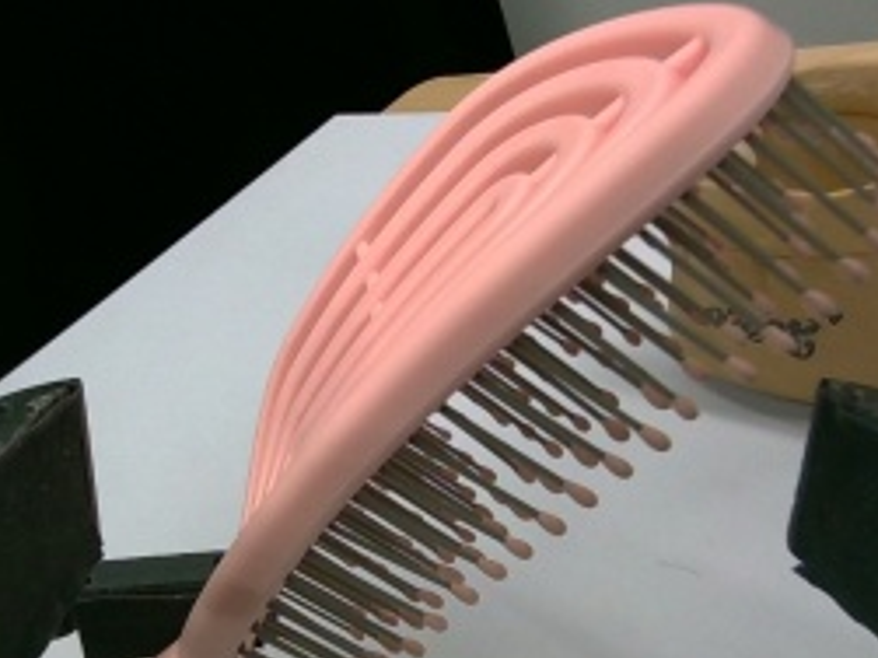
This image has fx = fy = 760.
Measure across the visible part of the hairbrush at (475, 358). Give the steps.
Real span ≈ 9.1 cm
Edge pixels: (198, 599), (793, 84)
Span in pixels = sqrt((793 - 198)^2 + (599 - 84)^2) = 787 px
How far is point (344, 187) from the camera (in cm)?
50.6
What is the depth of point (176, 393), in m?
0.394
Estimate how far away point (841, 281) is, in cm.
19.1
